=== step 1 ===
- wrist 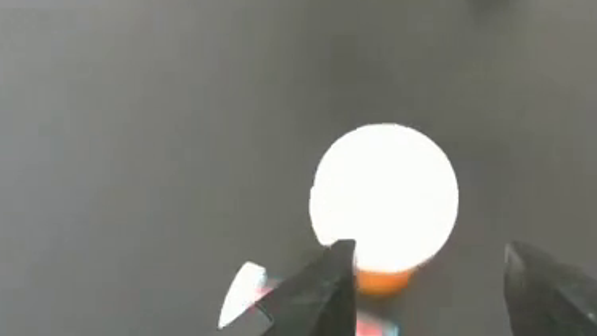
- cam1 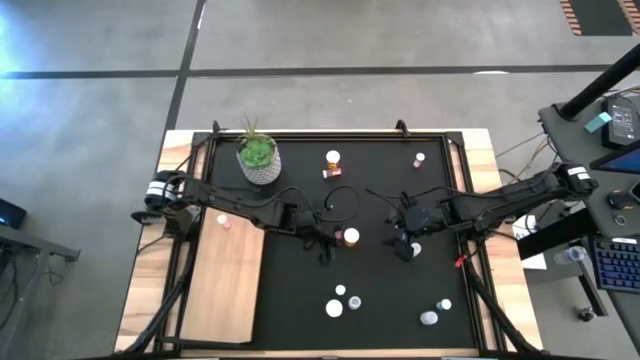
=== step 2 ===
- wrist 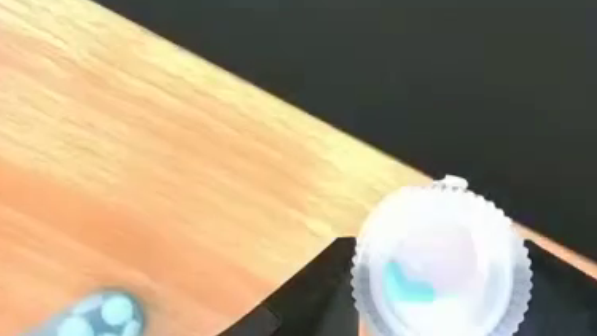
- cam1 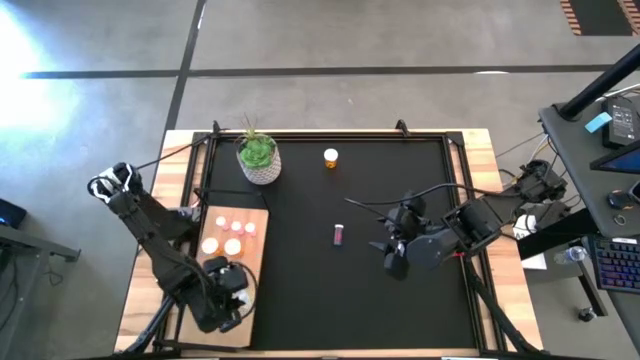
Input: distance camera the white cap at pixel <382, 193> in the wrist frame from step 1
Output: Estimated at 15.9 cm.
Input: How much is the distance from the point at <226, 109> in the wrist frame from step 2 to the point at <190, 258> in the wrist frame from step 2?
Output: Estimated: 4.7 cm.
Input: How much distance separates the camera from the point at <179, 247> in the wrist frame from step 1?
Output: Depth: 22.5 cm.
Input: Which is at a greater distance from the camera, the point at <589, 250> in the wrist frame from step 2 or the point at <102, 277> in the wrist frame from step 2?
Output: Looks like the point at <589, 250> in the wrist frame from step 2.
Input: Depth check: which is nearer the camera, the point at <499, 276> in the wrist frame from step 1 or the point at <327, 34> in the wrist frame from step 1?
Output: the point at <499, 276> in the wrist frame from step 1
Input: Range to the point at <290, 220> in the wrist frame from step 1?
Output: Roughly 22.6 cm from the viewpoint.
